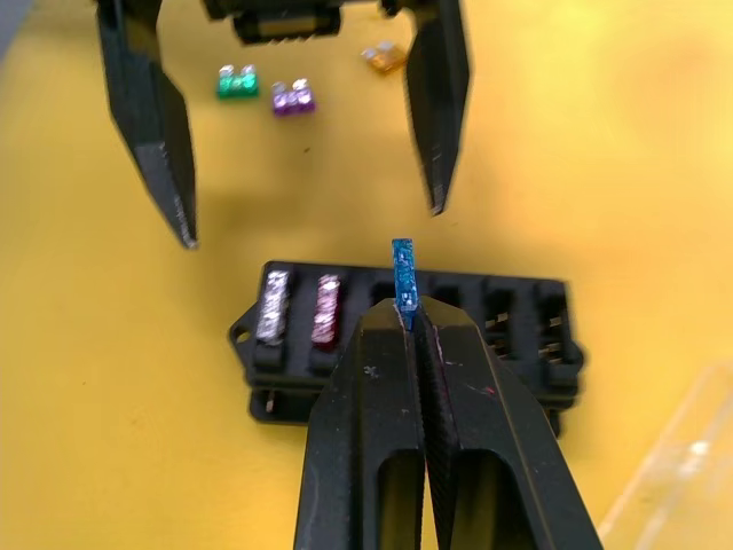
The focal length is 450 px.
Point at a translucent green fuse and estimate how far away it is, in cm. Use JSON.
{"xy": [241, 85], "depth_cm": 20.0}
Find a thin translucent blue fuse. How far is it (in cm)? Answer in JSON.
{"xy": [406, 287], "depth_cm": 9.9}
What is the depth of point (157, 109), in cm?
12.3
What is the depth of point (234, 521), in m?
0.124
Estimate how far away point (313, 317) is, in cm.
13.2
